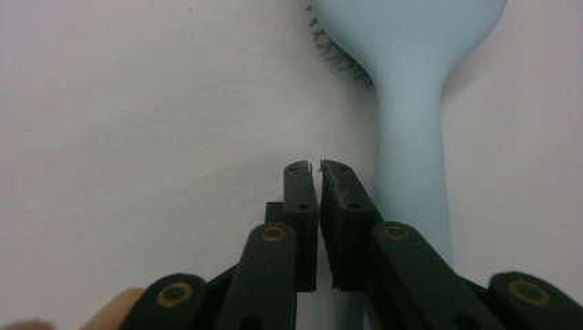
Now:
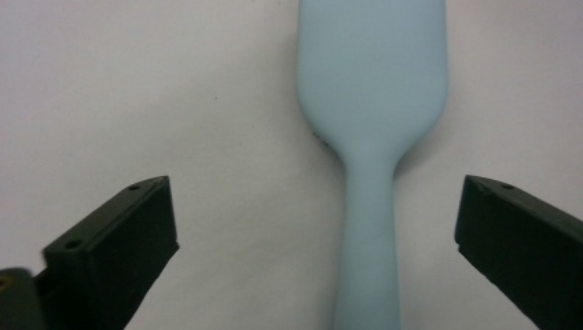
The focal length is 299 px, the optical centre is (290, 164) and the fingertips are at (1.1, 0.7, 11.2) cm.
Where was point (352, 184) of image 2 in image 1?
[388, 109]
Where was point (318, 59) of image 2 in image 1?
out of view
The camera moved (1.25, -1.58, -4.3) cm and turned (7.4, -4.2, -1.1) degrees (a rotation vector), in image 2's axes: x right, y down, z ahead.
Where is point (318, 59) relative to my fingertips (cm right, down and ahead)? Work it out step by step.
In image 1: out of view, so can't triangulate
Depth by eye: about 14.7 cm
Right of the camera = (x - centre x) * depth / focal length = (318 - 290) * 14.7 / 299 = 1.4 cm
Down from the camera = (y - centre y) * depth / focal length = (59 - 164) * 14.7 / 299 = -5.2 cm
Offset = (right, down, depth) - fingertips = (1.4, -5.2, 14.7) - (1.1, 0.7, 11.2) = (0.3, -5.9, 3.5) cm
If I closed now, would that point be between the fingertips? no
